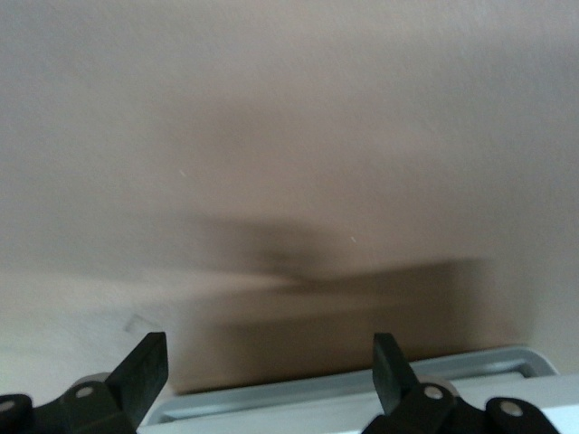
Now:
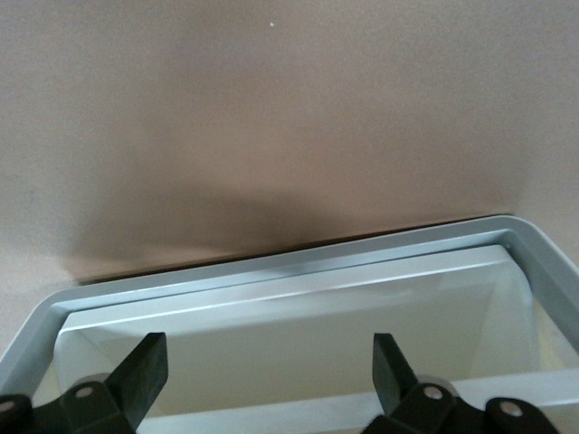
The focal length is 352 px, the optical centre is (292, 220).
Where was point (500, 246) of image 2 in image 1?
[518, 372]
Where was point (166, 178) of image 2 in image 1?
[262, 323]
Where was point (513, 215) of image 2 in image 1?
[526, 346]
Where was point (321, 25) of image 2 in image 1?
[384, 239]
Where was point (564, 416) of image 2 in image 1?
out of view
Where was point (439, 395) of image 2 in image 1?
on the gripper
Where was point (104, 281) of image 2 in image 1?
[195, 390]
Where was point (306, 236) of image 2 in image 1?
[361, 360]
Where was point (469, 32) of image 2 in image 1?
[484, 241]
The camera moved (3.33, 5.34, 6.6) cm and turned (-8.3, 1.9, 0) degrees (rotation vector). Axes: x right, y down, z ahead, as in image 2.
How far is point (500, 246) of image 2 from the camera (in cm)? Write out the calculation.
Same point in image 1: (518, 372)
Lens distortion: small
With the camera's turn undone = (518, 372) rotated by (8.3, -1.9, 0) degrees = (491, 312)
Disparity in y = 312 − 246 = 66 px
Pixels from centre = 312 − 220 = 92 px
Depth = (focal length × move down − pixels from centre × move ahead) ÷ disparity = (352 × 5.34 − 92 × 6.6) ÷ 66 = (1879.68 − 607.2) ÷ 66 = 1272.48 ÷ 66 = 19.3 cm
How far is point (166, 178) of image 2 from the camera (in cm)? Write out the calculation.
Same point in image 1: (262, 323)
Lens distortion: small
With the camera's turn undone = (262, 323) rotated by (8.3, -1.9, 0) degrees = (251, 270)
Disparity in y = 270 − 178 = 92 px
Pixels from centre = 270 − 220 = 50 px
Depth = (focal length × move down − pixels from centre × move ahead) ÷ disparity = (352 × 5.34 − 50 × 6.6) ÷ 92 = (1879.68 − 330) ÷ 92 = 1549.68 ÷ 92 = 16.8 cm
